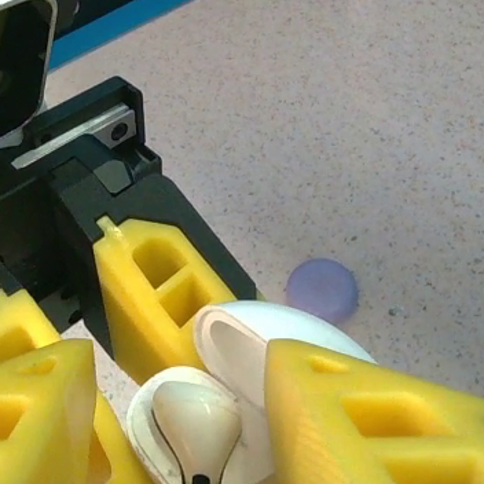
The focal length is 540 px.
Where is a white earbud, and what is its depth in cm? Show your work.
Location: (195, 418)
Edge pixels: (162, 435), (239, 435)
Size in pixels = 239 - 162 = 77 px
True size ≈ 1.4 cm
Depth = focal length × true size / size in pixels = 540 × 1.4 / 77 = 9.8 cm
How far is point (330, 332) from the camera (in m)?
0.10
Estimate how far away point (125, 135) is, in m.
0.16
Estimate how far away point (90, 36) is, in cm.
72.0
